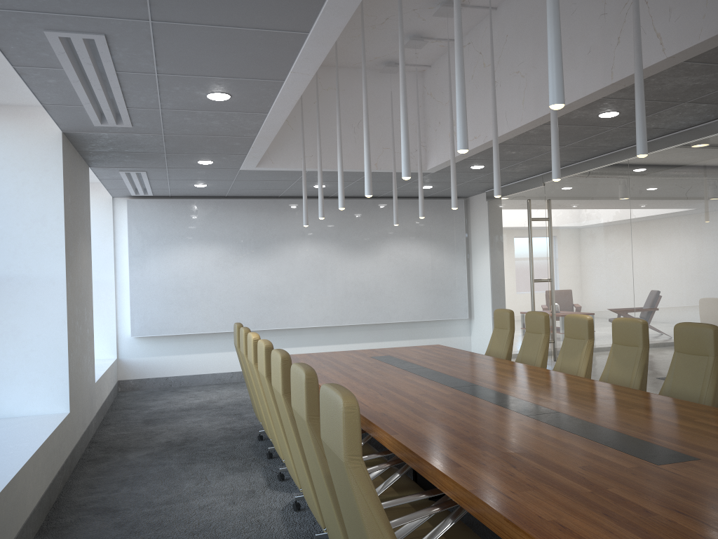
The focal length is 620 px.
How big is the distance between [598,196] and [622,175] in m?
0.57

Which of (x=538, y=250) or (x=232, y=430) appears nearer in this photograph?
(x=232, y=430)

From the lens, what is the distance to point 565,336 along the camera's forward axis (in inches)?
270

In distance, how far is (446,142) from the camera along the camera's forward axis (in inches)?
346

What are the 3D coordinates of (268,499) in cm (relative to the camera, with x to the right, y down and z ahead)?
(-78, 198, 536)

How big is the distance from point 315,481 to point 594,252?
6837 mm

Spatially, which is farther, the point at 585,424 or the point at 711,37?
the point at 711,37

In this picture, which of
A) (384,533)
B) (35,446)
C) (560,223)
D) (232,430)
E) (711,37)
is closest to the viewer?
(384,533)

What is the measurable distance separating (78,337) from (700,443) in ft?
20.5

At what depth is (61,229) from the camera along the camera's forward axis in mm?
6416

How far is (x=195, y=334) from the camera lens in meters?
11.6

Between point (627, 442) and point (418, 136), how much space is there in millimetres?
5346

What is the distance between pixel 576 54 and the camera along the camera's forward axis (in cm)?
589

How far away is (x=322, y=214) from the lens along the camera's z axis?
7660 millimetres

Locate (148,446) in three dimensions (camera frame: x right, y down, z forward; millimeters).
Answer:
(-2463, 2068, 7291)

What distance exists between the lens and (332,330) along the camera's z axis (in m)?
12.3

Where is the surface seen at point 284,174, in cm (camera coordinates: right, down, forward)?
(-114, -145, 948)

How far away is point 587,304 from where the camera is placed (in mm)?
9283

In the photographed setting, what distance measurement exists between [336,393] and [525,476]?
1.09 metres

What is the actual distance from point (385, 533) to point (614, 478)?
118 cm

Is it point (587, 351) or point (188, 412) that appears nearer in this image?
point (587, 351)

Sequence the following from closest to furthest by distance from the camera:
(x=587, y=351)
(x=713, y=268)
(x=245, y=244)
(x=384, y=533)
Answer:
(x=384, y=533)
(x=587, y=351)
(x=713, y=268)
(x=245, y=244)

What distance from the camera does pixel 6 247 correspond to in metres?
6.27
